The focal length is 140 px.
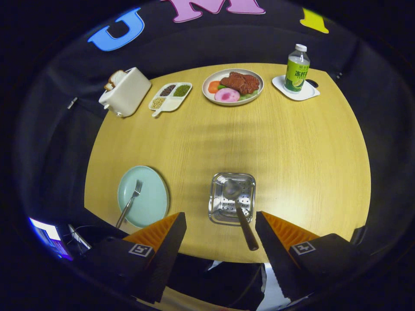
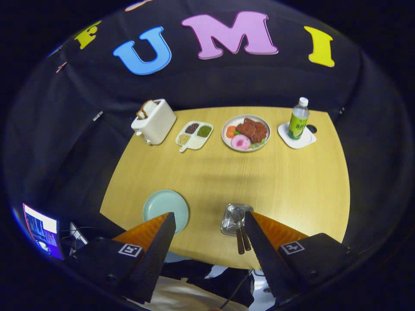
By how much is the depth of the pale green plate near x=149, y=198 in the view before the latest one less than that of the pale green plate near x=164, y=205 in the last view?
12.7cm
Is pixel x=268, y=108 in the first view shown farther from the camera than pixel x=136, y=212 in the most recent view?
no
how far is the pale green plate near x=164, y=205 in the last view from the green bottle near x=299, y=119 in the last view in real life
59.7cm
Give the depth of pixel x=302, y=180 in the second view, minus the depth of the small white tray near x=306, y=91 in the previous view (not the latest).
6.8cm
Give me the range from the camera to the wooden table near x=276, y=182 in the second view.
43.0cm
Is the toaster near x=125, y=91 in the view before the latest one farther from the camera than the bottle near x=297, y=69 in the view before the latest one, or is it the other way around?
the toaster
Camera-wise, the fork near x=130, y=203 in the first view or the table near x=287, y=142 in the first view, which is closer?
the table
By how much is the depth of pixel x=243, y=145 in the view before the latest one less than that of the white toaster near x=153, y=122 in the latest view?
26.9cm
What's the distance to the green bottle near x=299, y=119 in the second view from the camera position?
37.2cm
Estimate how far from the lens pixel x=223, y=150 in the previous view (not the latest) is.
36.0cm
